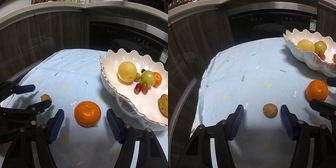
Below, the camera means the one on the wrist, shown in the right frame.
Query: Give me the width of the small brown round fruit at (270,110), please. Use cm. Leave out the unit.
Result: 2.3
